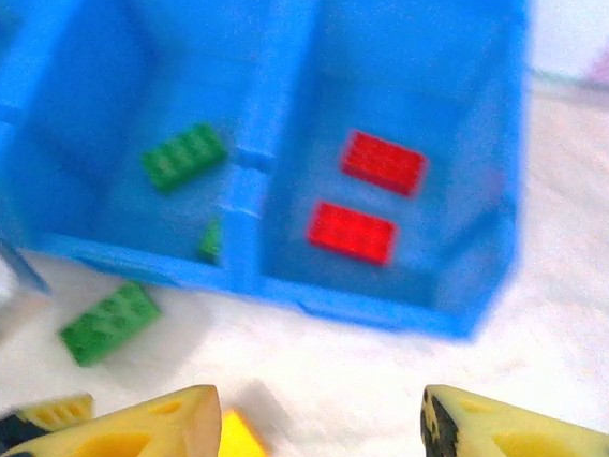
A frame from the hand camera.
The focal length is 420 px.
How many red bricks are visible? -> Two red bricks.
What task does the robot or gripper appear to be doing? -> It appears to be sorting toy bricks by colour into the compartments of a bin.
To grasp the green brick near [183, 157], what opening width is needed? -> about 3.9 cm
Distance from camera: which is greater, the yellow brick near [239, 451] or the green brick near [183, 157]? -> the green brick
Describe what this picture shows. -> A gripper's yellowish fingers are over a pale surface with a green brick and a yellow object on it, next to a blue divided bin holding green pieces on one side and red bricks on the other.
